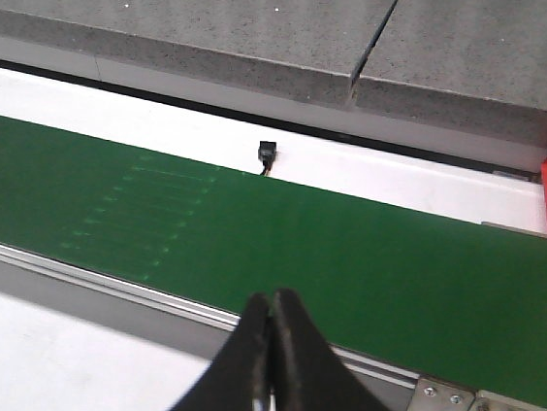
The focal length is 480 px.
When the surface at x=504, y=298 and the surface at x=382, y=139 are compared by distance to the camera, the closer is the surface at x=504, y=298.
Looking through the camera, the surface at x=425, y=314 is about 331 millimetres away.
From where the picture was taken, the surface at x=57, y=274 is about 366 millimetres away.
